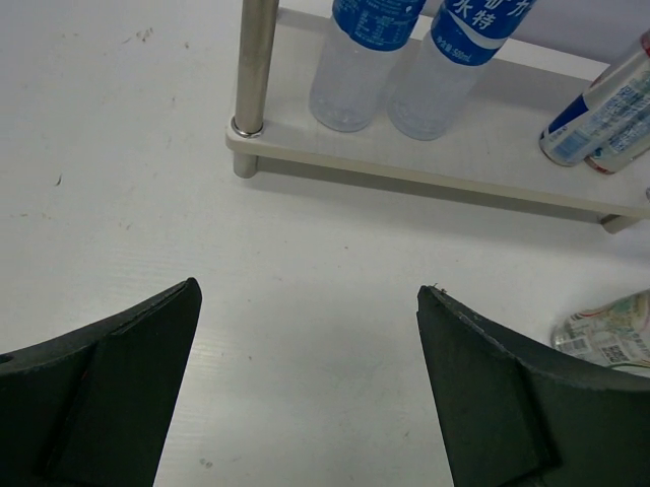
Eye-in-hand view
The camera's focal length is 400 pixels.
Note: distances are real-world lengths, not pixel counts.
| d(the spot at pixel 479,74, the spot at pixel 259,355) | 12.1 in |
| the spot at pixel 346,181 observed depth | 17.3 in |
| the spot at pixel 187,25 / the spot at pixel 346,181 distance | 11.1 in |
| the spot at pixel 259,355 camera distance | 13.4 in |
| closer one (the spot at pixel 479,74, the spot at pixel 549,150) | the spot at pixel 479,74 |
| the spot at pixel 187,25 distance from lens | 19.1 in |
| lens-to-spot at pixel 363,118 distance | 14.8 in |
